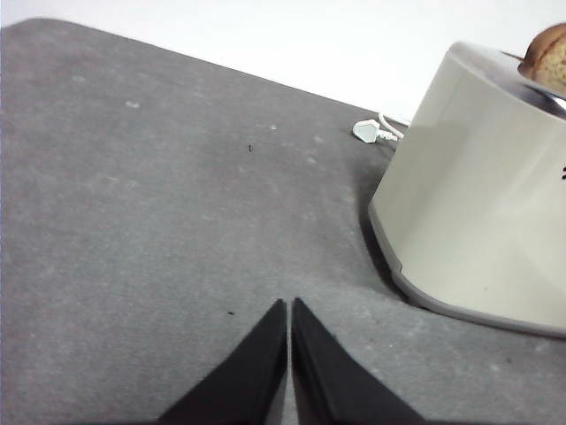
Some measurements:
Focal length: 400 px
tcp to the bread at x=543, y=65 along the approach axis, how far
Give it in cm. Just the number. 21.8
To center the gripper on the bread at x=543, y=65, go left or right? right
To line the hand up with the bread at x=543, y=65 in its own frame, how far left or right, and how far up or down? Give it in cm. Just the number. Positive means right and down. (19.0, -6.9)
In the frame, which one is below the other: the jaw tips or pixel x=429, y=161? the jaw tips
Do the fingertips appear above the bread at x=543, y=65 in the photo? no
